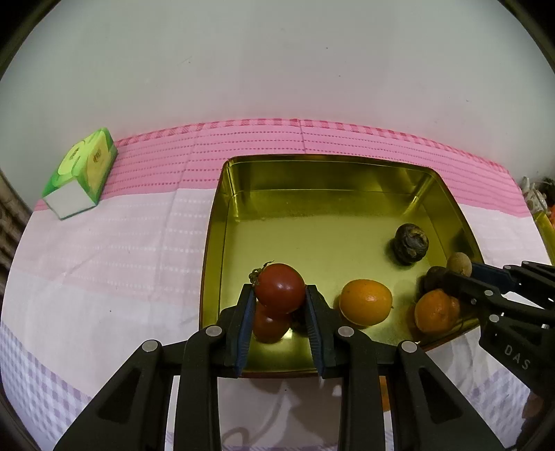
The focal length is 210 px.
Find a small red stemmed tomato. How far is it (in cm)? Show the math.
Pixel: (278, 285)
Edge pixels: (265, 263), (292, 311)
Size in the image = sqrt((292 - 265)**2 + (311 - 263)**2) = 55 px
Real size ~ 3.0 cm
Depth = focal length * real size / size in the image = 210 * 3.0 / 55 = 11.5 cm
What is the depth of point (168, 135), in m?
0.297
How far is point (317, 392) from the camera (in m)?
0.122
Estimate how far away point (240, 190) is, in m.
0.217
